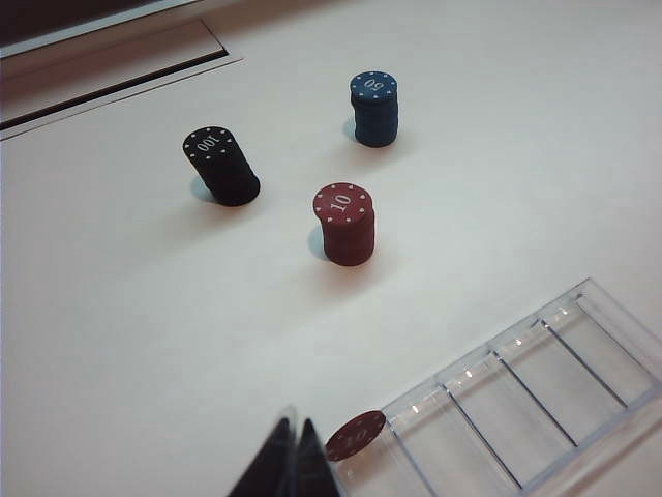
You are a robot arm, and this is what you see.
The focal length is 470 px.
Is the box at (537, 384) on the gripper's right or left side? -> Right.
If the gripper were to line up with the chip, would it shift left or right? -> Right.
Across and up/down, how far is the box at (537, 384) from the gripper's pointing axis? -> 13.0 cm to the right; 13.5 cm down.
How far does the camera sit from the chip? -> Around 25.2 cm.
